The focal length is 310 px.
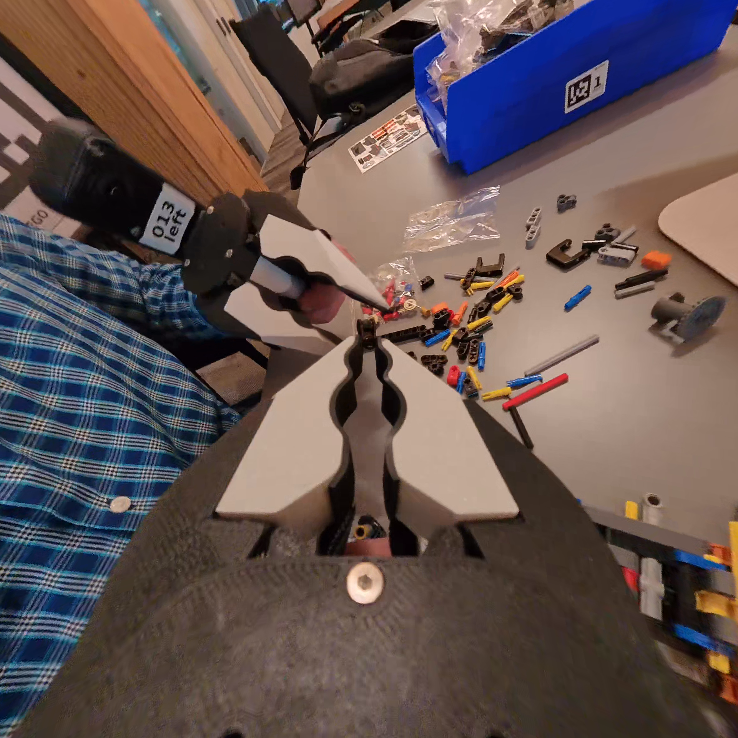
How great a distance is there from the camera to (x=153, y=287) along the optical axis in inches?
14.08

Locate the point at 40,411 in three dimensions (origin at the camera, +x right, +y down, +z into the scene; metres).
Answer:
(-0.199, 0.026, 0.188)

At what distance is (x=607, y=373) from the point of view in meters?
0.207

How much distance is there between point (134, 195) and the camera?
0.174 meters

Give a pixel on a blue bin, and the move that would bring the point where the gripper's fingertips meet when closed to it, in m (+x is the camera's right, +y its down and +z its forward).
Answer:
[559,99], offset (0.210, -0.282, 0.189)

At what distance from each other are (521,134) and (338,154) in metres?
0.418

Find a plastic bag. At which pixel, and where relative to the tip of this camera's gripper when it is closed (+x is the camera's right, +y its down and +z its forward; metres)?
[451, 224], offset (0.094, -0.151, 0.202)

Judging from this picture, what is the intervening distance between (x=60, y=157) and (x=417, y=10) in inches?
61.12

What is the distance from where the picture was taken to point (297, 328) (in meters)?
0.177

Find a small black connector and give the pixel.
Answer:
(366, 331)

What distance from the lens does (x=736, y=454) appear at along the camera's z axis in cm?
16.0

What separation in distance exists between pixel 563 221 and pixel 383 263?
7.44 inches

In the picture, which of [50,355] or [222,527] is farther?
[50,355]

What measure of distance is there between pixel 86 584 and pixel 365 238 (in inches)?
16.81

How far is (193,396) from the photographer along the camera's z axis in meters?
0.282

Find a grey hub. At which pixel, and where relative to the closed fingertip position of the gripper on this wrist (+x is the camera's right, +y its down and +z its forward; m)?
(687, 316), offset (0.187, -0.016, 0.031)

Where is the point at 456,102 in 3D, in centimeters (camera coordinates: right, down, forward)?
(9.4, -28.4, 33.1)

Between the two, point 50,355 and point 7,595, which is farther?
point 50,355

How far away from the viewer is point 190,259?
8.60 inches

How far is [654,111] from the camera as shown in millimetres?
316

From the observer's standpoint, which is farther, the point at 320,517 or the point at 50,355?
the point at 50,355
